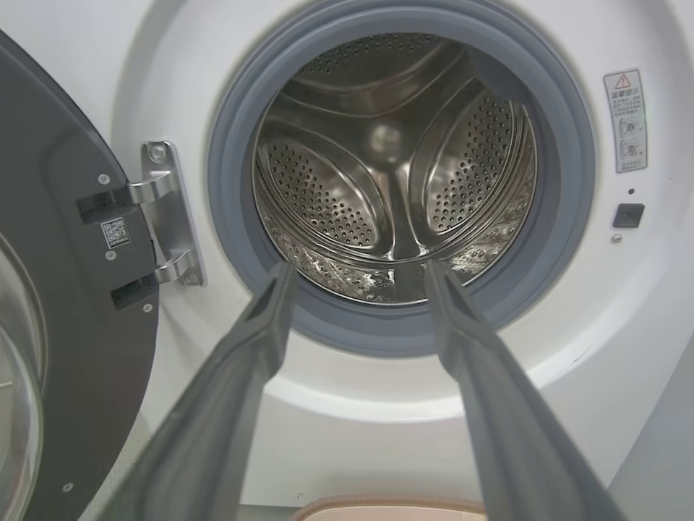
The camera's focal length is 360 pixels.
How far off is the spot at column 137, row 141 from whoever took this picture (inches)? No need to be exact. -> 12
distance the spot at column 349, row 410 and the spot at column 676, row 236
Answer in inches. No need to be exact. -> 15
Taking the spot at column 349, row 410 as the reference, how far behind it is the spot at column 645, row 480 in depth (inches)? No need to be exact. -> 5
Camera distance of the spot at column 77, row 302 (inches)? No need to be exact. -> 10
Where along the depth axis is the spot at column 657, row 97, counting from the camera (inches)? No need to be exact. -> 10
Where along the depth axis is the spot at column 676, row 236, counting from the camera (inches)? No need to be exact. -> 11
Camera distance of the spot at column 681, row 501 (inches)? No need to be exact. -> 20
